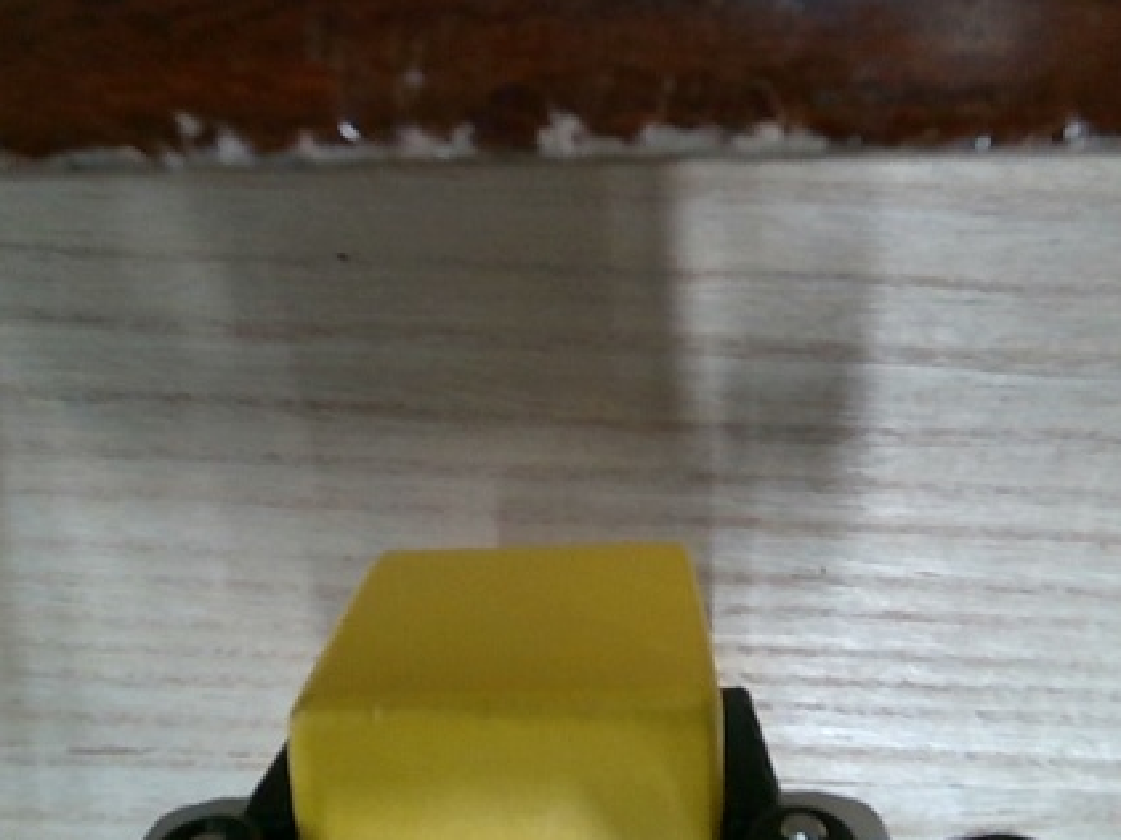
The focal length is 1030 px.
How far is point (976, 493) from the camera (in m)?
0.168
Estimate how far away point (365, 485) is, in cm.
17.2
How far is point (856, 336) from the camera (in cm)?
16.4
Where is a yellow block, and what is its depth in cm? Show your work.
Pixel: (506, 719)
Opposite edges: (290, 770), (718, 770)
Size in pixels = 718 − 290 = 428 px
Real size ≈ 5.0 cm
Depth = focal length × real size ÷ size in pixels = 1030 × 5.0 ÷ 428 = 12.0 cm
